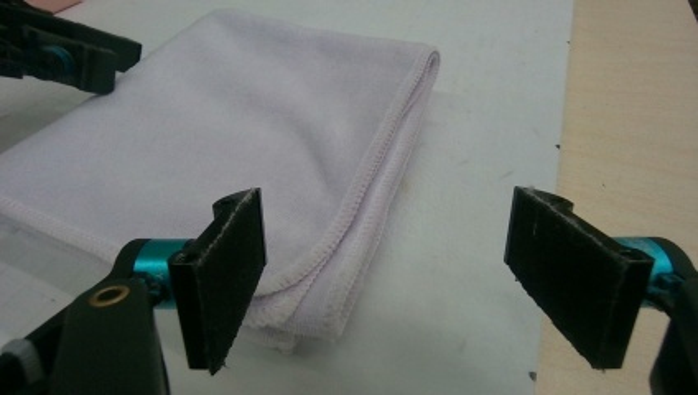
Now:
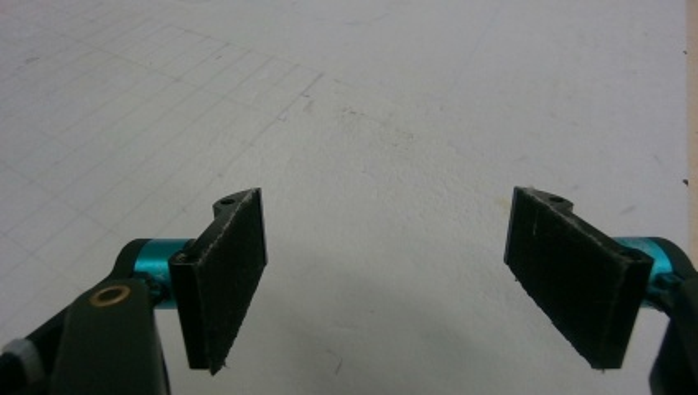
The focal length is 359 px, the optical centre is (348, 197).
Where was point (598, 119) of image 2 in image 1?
[490, 105]
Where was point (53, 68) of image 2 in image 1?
[26, 123]
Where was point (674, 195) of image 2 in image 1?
[547, 157]
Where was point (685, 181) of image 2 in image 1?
[557, 146]
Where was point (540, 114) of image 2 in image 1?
[441, 107]
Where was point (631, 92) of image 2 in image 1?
[520, 80]
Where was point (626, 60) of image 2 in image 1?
[518, 54]
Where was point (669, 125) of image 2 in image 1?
[549, 103]
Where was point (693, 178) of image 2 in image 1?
[565, 143]
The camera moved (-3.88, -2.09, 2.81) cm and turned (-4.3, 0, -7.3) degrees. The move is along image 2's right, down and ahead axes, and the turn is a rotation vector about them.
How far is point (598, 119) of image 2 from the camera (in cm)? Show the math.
Match in image 1: (490, 105)
Lens distortion: small
With the camera's turn undone = (490, 105) rotated by (4.3, 0, 7.3) degrees = (505, 95)
Disparity in x = 505 − 598 = -93 px
Pixels from centre = 505 − 348 = 157 px
Depth = (focal length × move right − pixels from centre × move ahead) / disparity = (359 × (-3.88) − 157 × 2.81) / (-93) = (-1392.92 − 441.17) / (-93) = -1834.09 / (-93) = 19.7 cm
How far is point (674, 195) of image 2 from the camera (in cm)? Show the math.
Match in image 1: (547, 157)
Lens distortion: small
With the camera's turn undone = (547, 157) rotated by (4.3, 0, 7.3) degrees = (554, 156)
Disparity in x = 554 − 674 = -120 px
Pixels from centre = 554 − 348 = 206 px
Depth = (focal length × move right − pixels from centre × move ahead) / disparity = (359 × (-3.88) − 206 × 2.81) / (-120) = (-1392.92 − 578.86) / (-120) = -1971.78 / (-120) = 16.4 cm
